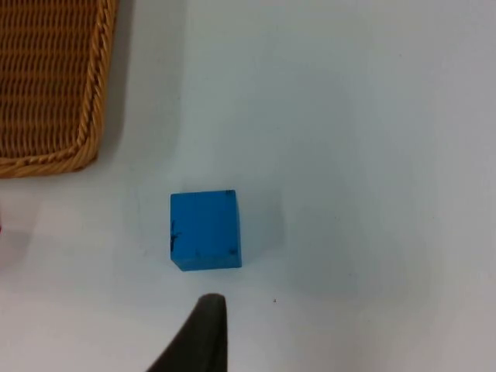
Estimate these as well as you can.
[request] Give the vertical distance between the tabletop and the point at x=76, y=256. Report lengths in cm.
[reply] 0.0 centimetres
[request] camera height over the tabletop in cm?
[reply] 37.7 centimetres
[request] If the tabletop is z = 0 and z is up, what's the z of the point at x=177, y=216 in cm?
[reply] 4.8 centimetres
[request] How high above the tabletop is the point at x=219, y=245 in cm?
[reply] 4.9 centimetres
